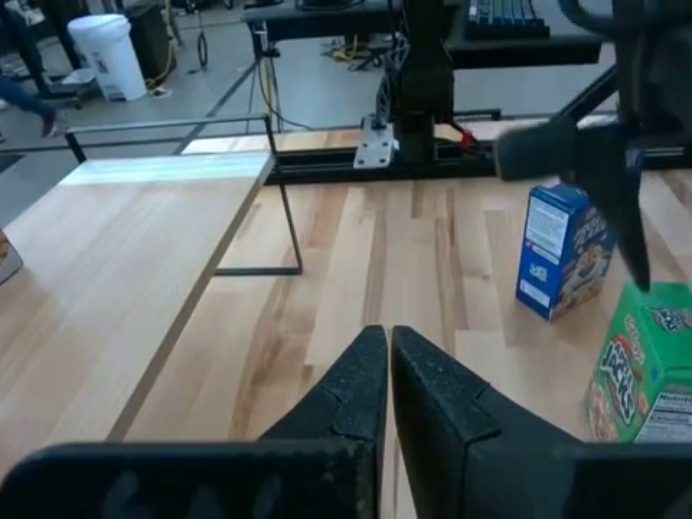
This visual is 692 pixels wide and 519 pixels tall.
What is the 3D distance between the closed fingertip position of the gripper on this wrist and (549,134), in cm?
17.6

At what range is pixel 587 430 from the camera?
334mm

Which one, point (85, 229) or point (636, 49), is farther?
point (85, 229)

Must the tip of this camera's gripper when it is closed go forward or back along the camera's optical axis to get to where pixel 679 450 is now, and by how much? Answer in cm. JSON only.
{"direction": "back", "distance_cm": 7.4}

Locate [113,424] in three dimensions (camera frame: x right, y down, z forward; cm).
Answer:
(-10.8, 7.6, 21.4)

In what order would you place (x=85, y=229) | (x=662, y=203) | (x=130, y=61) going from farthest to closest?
(x=130, y=61), (x=662, y=203), (x=85, y=229)

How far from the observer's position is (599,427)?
12.56 inches

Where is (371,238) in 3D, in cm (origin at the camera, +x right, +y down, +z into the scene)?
(2.9, -2.5, 55.3)

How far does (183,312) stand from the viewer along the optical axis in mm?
273

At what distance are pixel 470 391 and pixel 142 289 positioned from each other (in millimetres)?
262

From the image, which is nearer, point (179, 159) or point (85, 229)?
point (85, 229)

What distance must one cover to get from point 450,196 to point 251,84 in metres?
3.54

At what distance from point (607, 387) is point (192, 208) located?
1.054ft

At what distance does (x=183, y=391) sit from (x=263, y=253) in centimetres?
19.6

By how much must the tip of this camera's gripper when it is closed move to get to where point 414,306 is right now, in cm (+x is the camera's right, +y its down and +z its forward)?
(5.6, 2.6, 34.6)

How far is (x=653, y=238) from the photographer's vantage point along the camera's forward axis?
49.2 centimetres

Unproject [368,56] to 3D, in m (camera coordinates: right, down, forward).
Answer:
(0.184, -1.688, 3.898)

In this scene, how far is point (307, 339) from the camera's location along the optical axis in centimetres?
43.8

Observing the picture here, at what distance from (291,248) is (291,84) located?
3337mm

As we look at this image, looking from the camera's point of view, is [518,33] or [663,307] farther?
[518,33]

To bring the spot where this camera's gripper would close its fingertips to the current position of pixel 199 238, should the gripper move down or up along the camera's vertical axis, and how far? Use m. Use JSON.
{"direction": "up", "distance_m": 0.035}

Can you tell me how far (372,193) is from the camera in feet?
2.07

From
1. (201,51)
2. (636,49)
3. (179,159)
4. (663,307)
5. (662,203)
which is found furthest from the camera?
(201,51)

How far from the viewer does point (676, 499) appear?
3.6 centimetres

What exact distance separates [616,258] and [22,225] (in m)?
0.55

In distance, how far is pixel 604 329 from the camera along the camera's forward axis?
15.92 inches

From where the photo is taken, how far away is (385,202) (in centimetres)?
61.1
